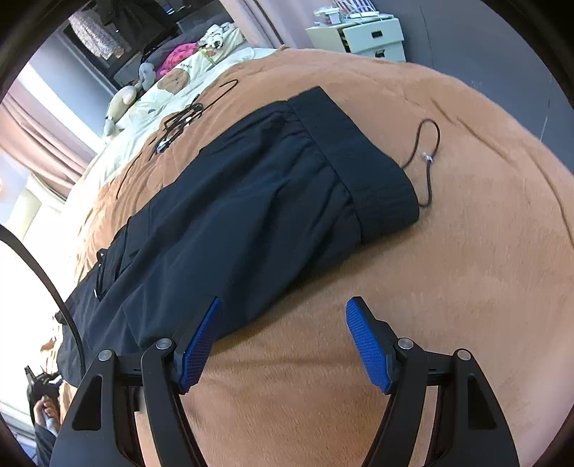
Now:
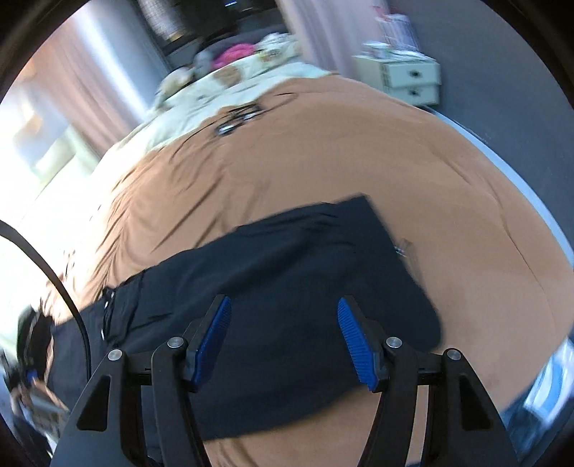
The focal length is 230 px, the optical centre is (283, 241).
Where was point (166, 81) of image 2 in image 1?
[111, 104]
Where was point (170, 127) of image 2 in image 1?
[120, 154]
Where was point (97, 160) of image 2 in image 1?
[63, 203]
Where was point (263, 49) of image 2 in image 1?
[205, 44]
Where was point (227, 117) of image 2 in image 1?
[169, 128]
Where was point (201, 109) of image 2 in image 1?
[149, 125]
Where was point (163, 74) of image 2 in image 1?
[110, 97]
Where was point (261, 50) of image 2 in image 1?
[204, 45]
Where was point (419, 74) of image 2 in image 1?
[380, 34]
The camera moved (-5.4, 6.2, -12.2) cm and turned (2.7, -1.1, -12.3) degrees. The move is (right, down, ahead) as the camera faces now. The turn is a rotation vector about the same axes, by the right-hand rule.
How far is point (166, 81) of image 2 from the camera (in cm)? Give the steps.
Same point in image 1: (111, 104)
Lens distortion: too large to triangulate
Depth ≈ 104.4 cm
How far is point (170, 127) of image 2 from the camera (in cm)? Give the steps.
Same point in image 1: (120, 154)
Lens distortion: too large to triangulate
Depth ≈ 87.5 cm
